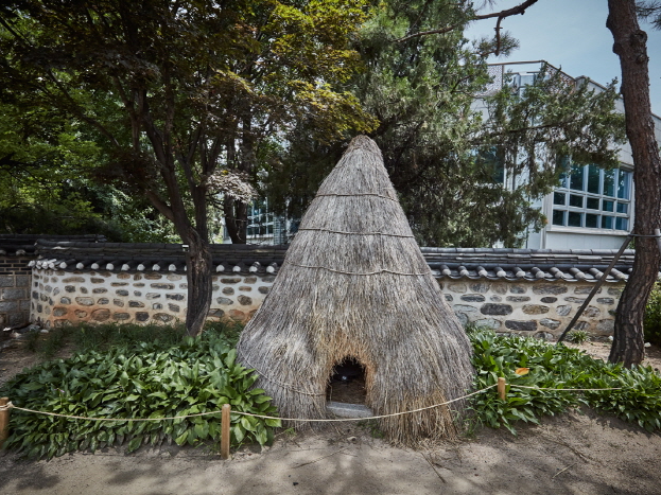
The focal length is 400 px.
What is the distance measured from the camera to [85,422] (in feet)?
11.8

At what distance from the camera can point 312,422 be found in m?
3.72

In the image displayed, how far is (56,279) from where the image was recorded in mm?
7342

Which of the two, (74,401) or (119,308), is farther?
(119,308)

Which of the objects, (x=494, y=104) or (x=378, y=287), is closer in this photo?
(x=378, y=287)

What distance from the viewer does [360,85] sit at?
752cm

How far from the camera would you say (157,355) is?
4446mm

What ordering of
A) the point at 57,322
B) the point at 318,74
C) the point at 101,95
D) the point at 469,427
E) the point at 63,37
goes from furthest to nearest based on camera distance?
the point at 101,95 → the point at 57,322 → the point at 318,74 → the point at 63,37 → the point at 469,427

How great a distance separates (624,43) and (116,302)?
27.4 feet

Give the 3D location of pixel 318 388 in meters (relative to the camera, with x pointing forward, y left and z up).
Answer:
(3.68, 0.10, -1.28)

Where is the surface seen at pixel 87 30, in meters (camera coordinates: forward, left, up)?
(4.70, 2.82, 2.52)

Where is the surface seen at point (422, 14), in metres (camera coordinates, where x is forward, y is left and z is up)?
(8.03, -1.84, 4.64)

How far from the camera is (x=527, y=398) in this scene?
12.8 ft

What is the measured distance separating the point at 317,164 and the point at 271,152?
1.84 metres

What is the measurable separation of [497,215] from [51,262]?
28.1 feet

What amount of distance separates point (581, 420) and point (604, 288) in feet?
11.1

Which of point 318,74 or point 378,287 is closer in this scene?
point 378,287

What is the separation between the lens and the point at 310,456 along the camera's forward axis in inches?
134

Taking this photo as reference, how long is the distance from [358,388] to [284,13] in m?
5.01

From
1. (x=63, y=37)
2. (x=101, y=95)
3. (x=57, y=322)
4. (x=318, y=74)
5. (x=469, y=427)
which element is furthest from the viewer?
(x=101, y=95)

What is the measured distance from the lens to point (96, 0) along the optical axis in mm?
4582

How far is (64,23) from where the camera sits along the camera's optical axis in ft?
15.2

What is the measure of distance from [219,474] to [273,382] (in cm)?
85
